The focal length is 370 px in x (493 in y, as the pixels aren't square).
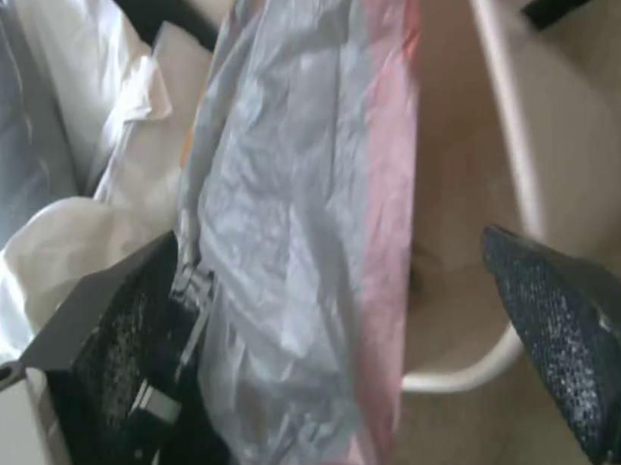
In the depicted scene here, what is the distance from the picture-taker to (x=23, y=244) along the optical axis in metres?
0.326

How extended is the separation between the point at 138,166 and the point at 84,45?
15.8 centimetres

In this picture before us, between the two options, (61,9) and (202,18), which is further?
(202,18)

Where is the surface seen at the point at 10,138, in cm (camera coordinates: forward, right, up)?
(43.9, -37.3, 8.8)

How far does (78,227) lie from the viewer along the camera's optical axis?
0.365 m

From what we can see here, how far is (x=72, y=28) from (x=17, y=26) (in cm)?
6.4

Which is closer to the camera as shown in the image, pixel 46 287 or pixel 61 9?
pixel 46 287

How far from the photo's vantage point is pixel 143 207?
0.483 metres

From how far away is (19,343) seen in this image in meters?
0.322

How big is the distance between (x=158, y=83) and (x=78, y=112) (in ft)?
0.374

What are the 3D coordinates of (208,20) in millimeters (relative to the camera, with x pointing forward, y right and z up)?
(689, -195, 302)

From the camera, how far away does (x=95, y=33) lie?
0.508 m

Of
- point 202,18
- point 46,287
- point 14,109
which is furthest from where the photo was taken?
point 202,18

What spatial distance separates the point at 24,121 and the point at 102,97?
0.321 feet

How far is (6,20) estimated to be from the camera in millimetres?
437

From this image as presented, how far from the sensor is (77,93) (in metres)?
0.497

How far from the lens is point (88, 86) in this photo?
501mm

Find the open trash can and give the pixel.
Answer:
(520, 187)

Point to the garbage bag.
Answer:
[298, 217]
